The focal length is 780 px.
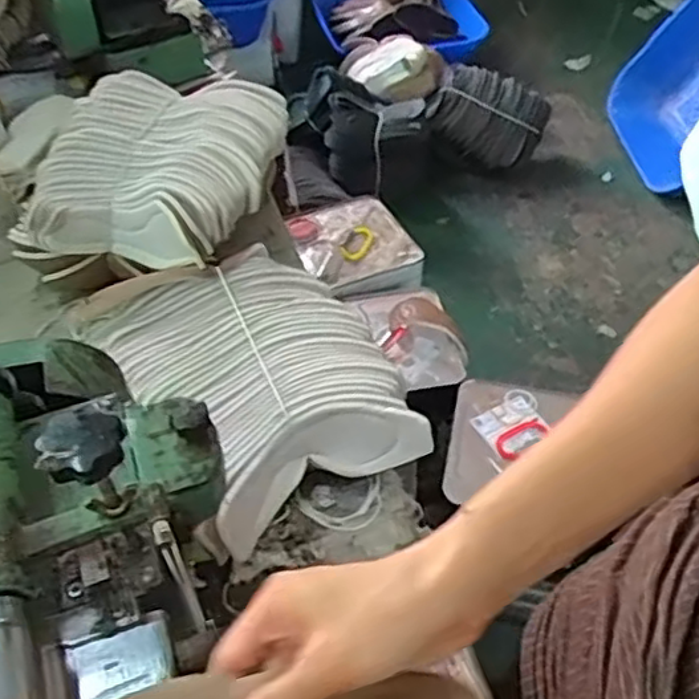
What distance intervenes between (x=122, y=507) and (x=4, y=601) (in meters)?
0.068

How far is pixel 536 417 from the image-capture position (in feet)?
3.975

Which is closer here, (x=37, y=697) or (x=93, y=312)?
(x=37, y=697)

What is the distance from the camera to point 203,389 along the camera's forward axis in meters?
0.720

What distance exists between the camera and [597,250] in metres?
1.975

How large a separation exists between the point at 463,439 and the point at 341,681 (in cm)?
87.4

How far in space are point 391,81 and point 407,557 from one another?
2.021 meters

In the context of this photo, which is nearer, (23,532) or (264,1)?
(23,532)

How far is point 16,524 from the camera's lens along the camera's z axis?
40.8cm

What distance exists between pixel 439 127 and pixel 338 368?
4.866 feet

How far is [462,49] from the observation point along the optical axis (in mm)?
2516

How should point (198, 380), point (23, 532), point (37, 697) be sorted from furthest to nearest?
point (198, 380)
point (23, 532)
point (37, 697)

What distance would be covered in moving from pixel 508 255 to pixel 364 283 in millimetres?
717

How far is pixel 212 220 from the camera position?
820mm

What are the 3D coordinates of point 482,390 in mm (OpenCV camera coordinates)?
(211, 65, 1240)

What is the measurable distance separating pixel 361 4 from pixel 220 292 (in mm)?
2208

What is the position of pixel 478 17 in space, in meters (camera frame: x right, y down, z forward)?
(0.420, -1.083, 2.523)

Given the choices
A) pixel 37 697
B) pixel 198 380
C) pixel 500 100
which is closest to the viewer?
pixel 37 697

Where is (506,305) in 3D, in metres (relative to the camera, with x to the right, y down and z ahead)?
(0.376, -0.105, 1.865)

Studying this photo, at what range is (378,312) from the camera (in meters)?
1.377

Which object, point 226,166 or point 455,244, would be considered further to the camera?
point 455,244

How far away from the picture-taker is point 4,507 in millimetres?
410

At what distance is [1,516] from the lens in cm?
40.5
